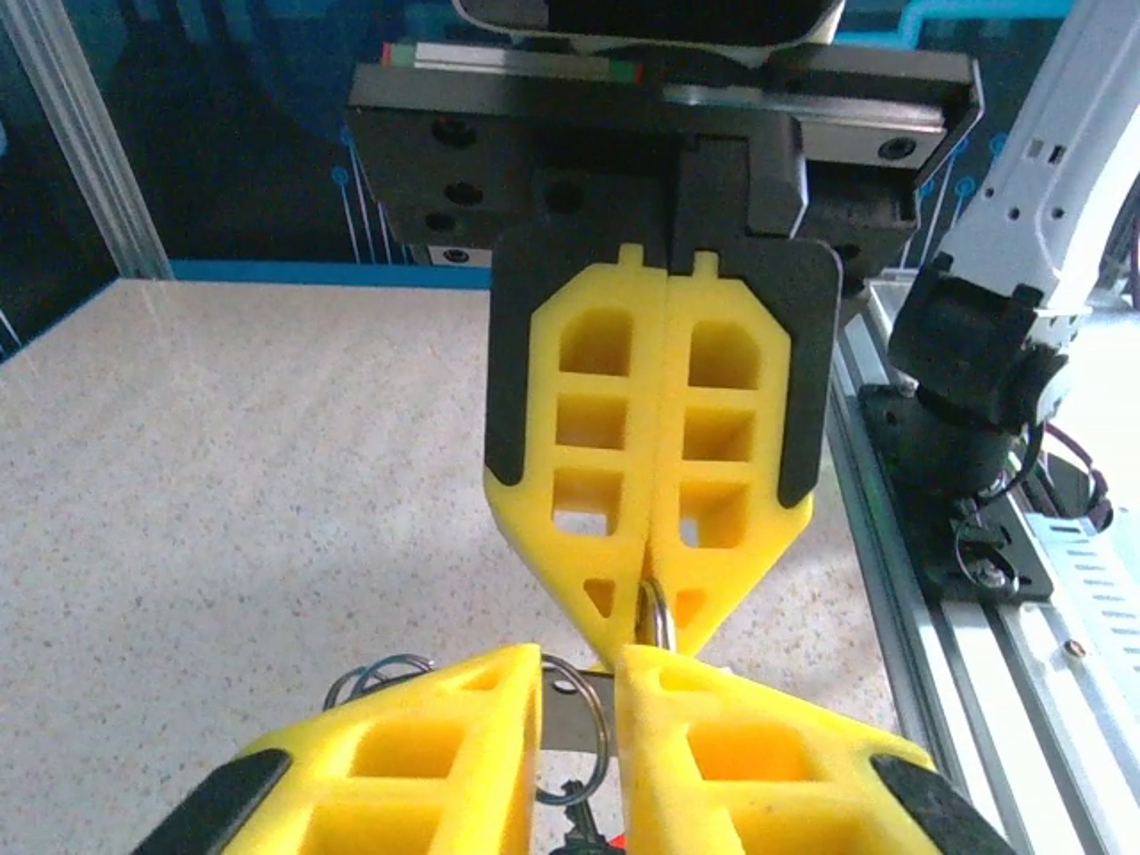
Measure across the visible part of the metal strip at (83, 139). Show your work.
Real span: about 5.2 cm
Opposite edges: (63, 149), (113, 126)
Span in pixels = sqrt((113 - 63)^2 + (149 - 126)^2) = 55 px
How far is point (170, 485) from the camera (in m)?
0.479
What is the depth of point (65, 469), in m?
0.494
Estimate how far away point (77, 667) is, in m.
0.367
